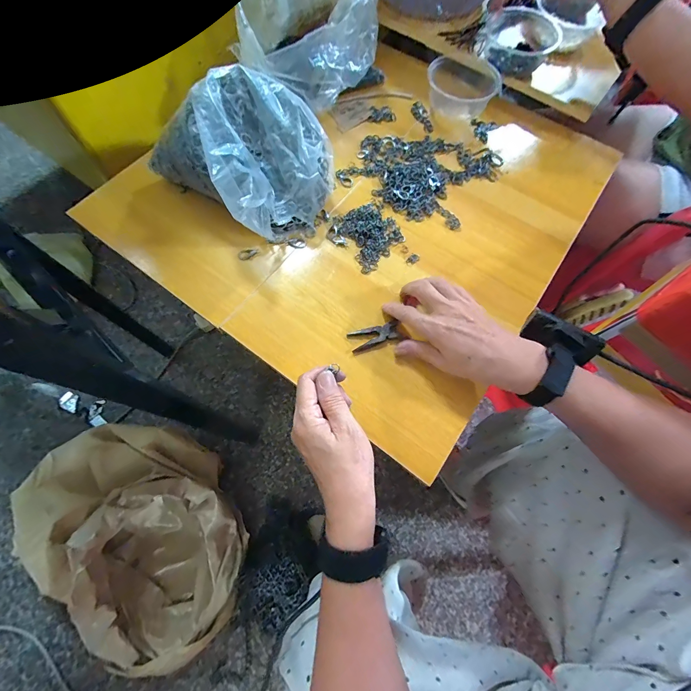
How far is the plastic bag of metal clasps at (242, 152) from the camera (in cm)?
41.2
